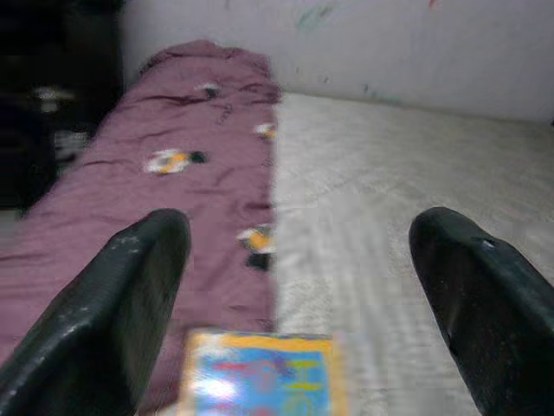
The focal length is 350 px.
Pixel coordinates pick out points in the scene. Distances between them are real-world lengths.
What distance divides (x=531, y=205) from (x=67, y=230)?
104.4 cm

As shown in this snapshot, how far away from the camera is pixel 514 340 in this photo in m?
0.061

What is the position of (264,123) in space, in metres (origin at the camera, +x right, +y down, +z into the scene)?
(-0.044, -0.247, 1.027)

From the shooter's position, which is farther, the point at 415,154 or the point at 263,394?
the point at 415,154

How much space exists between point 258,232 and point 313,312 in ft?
0.553

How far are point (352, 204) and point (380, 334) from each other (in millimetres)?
337

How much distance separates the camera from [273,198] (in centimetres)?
77.1

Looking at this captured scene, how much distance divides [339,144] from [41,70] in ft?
2.841

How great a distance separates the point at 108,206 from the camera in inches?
25.19

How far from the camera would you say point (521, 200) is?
915 millimetres

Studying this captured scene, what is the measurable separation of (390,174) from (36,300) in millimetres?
795

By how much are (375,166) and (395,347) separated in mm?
554

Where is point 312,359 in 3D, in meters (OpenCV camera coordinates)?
(0.041, 0.188, 0.441)

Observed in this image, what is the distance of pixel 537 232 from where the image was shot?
2.624 feet

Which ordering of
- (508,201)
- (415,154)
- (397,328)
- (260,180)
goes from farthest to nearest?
(415,154) → (508,201) → (260,180) → (397,328)

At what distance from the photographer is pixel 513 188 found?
96.5 centimetres

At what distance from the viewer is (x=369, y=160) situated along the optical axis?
97.5 cm

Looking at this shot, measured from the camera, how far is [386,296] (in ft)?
1.895

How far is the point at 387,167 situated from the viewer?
955 mm

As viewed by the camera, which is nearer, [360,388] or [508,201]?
[360,388]

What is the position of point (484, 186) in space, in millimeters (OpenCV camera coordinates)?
(552, -59, 945)

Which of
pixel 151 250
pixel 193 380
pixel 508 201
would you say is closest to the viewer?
pixel 151 250

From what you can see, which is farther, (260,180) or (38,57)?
(38,57)
